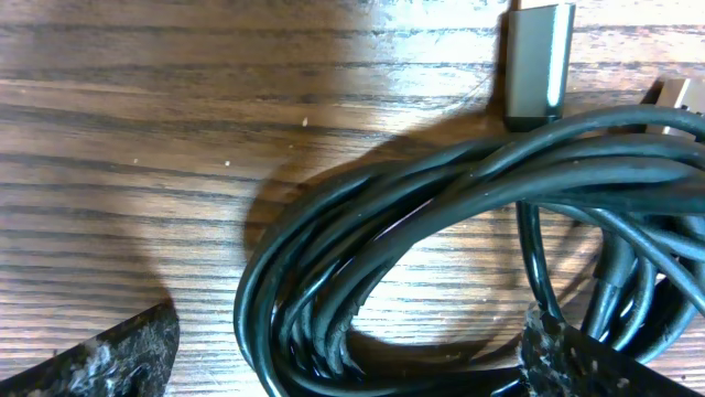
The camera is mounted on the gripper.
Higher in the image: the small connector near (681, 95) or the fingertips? the small connector near (681, 95)
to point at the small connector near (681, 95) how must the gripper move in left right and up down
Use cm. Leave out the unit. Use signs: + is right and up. (7.4, 5.8)
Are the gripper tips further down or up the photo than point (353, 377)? up
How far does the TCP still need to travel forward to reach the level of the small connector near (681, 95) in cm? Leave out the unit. 1.0
